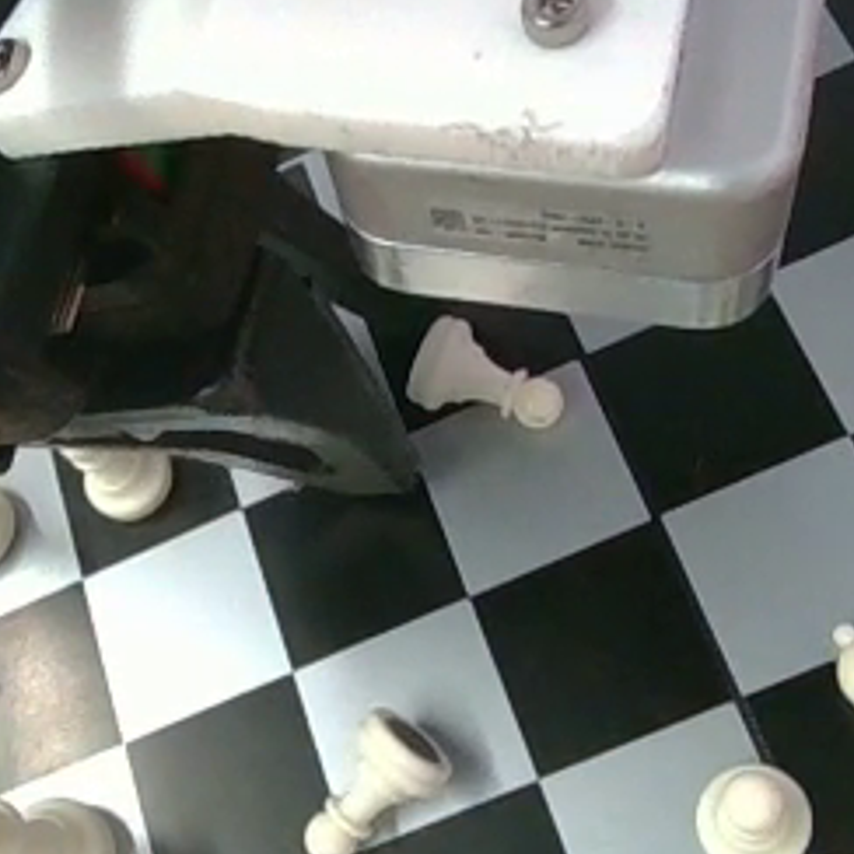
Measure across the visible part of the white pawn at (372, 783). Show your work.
Physical span ~ 2.4 cm
Edges: (310, 846), (421, 735)
Span in the image = sqrt((421 - 310)**2 + (846 - 735)**2) = 157 px
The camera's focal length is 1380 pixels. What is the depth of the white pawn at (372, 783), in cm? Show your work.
Depth = focal length * physical span / span in the image = 1380 * 2.4 / 157 = 21.1 cm
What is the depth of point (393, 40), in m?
0.113
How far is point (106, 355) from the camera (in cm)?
16.0
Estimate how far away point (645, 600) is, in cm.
21.3
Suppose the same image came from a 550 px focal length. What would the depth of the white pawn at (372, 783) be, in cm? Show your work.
Depth = focal length * physical span / span in the image = 550 * 2.4 / 157 = 8.4 cm
